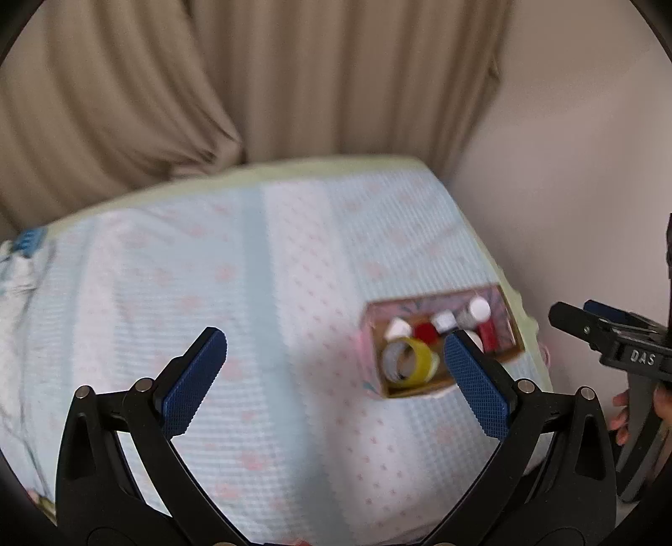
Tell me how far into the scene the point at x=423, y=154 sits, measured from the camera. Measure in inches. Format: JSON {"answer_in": 36.3}
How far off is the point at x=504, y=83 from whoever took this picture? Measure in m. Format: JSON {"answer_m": 0.568}
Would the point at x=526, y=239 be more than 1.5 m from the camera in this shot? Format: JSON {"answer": false}
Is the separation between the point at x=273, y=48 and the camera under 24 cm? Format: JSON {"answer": false}
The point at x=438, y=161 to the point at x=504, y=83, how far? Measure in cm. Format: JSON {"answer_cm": 43.4}
